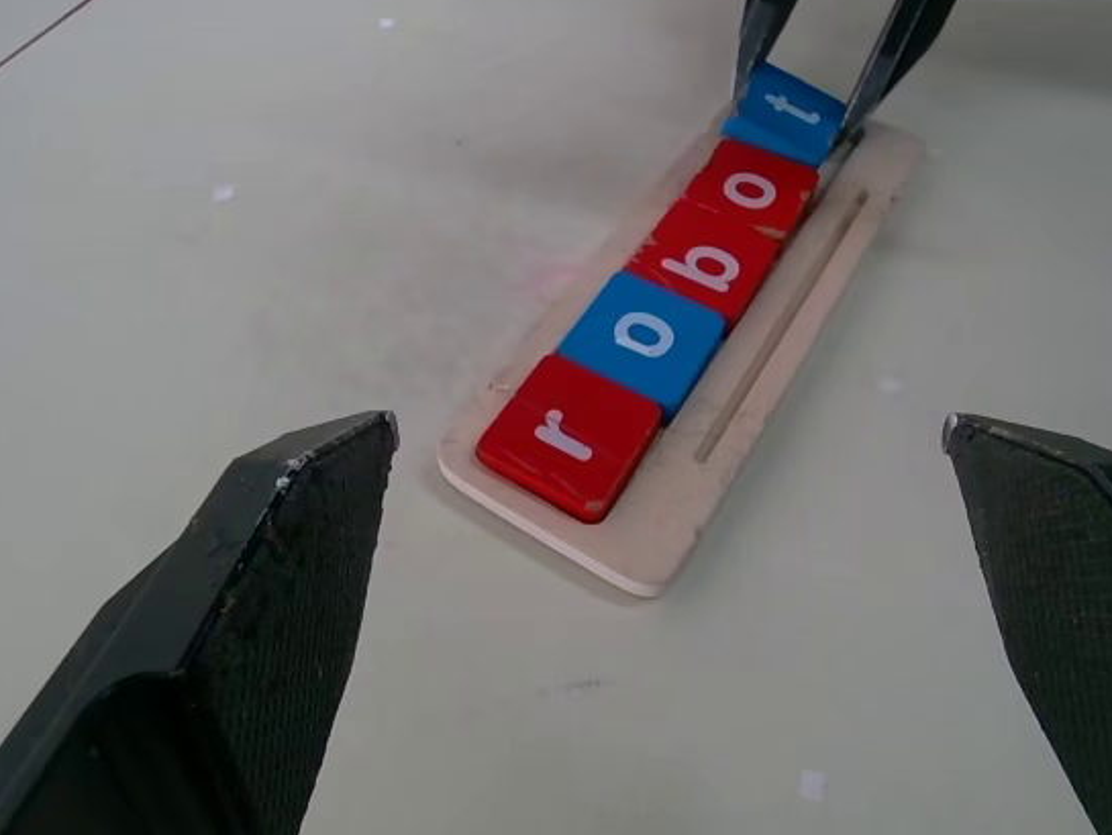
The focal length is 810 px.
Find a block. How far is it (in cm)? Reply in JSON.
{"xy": [643, 335], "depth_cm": 19.3}
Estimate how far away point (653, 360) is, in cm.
18.9
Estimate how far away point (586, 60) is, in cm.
26.5
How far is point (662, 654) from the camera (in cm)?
15.9
